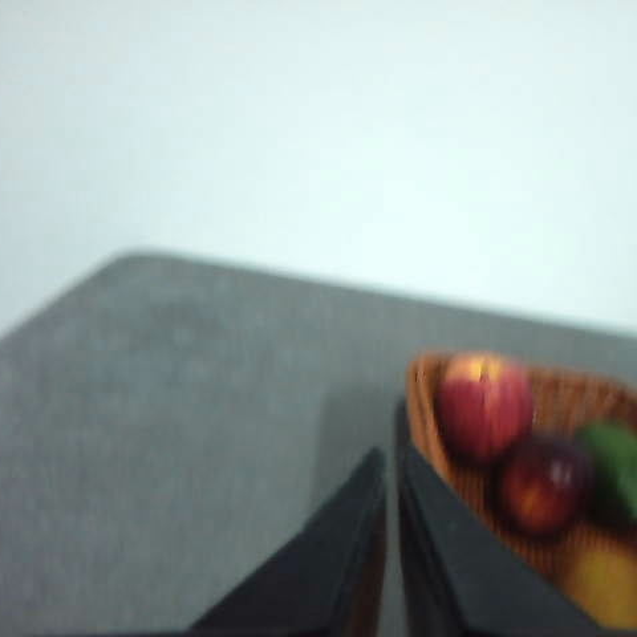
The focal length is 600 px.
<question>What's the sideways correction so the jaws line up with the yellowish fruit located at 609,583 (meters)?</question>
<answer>About 0.103 m right.</answer>
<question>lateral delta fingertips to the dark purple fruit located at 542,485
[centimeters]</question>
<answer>Something like 8.8 cm right.</answer>
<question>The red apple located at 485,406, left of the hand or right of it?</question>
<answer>The red apple located at 485,406? right.</answer>
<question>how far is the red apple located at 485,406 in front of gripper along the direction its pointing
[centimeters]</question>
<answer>That'd be 25.7 cm.</answer>
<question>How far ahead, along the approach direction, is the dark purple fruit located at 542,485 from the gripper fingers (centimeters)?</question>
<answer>About 19.9 cm, forward only.</answer>
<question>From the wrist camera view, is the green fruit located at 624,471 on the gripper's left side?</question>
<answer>no</answer>
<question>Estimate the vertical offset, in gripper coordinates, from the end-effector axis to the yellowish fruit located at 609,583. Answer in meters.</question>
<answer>For the arm to point straight at the yellowish fruit located at 609,583, its up/down shift in the gripper frame is 0.151 m down.</answer>
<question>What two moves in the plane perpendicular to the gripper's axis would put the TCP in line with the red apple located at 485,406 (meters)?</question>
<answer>The in-plane displacement from the gripper axis to the red apple located at 485,406 amounts to 0.061 m right and 0.128 m down.</answer>
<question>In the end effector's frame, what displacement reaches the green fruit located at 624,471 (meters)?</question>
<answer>Shift 0.147 m right, 0.156 m down and 0.224 m forward.</answer>
